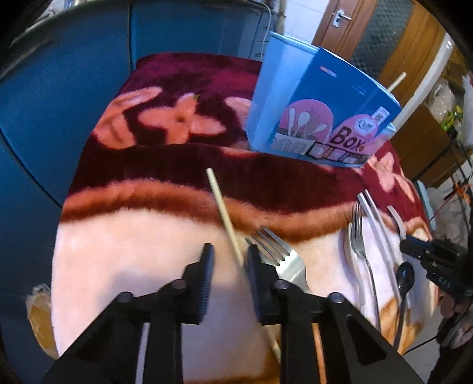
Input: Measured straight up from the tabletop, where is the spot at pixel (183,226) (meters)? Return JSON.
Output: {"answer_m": 0.000}
